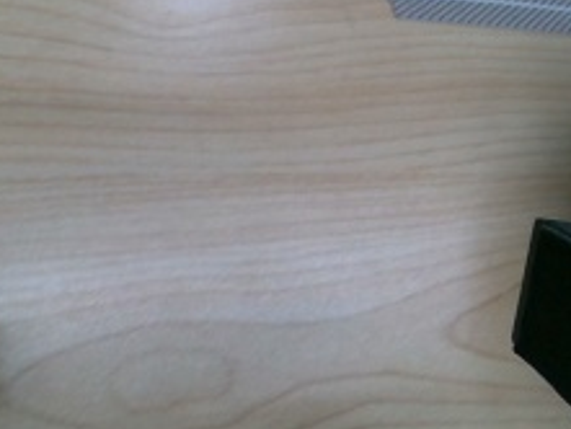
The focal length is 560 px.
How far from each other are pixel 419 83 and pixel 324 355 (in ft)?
0.306

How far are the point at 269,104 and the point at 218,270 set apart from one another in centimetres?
5.2

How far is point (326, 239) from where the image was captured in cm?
13.8

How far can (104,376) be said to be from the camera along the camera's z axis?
0.105 metres

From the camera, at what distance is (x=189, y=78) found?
147mm

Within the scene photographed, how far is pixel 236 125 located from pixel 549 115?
0.348ft

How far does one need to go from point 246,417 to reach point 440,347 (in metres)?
0.050

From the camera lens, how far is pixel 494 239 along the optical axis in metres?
0.157

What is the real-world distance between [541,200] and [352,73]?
6.4cm

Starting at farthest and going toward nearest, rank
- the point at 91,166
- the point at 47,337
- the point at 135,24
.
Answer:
the point at 135,24 > the point at 91,166 > the point at 47,337

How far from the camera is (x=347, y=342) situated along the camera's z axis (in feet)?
0.418

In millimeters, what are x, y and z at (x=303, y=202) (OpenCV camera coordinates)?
(4, -3, 141)

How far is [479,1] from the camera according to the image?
0.209m

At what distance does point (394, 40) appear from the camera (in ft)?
0.601

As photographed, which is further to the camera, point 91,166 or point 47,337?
point 91,166

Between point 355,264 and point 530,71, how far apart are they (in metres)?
0.107

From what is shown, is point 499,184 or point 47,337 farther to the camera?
point 499,184

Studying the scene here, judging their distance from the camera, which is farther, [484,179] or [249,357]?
[484,179]

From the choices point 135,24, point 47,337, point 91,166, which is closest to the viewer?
point 47,337

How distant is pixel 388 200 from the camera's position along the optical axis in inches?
5.94

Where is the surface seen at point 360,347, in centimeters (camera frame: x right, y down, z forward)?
(1.6, 2.9, 12.8)

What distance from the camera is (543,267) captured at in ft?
0.316

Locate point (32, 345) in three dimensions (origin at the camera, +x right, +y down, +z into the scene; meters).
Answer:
(-0.049, 0.025, 0.102)
